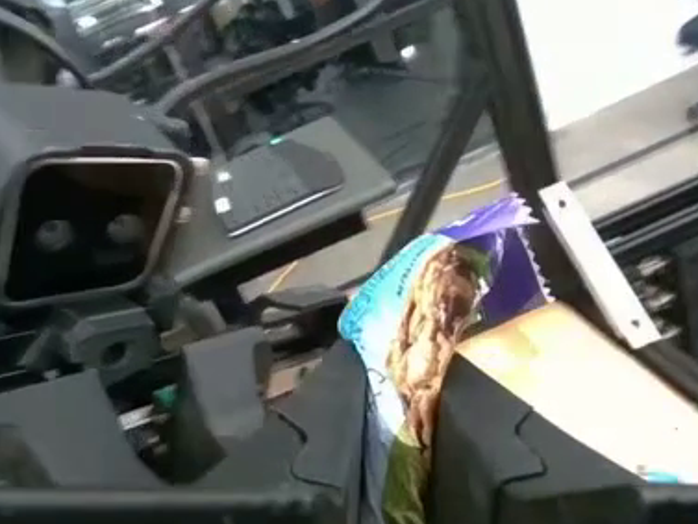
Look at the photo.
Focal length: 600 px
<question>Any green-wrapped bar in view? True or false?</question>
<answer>true</answer>
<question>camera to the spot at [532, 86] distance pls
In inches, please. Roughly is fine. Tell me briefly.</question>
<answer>Somewhere near 18 inches.</answer>
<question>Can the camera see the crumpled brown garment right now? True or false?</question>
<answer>false</answer>
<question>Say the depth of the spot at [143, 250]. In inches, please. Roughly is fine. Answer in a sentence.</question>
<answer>The camera is 6 inches from the spot at [143, 250].</answer>
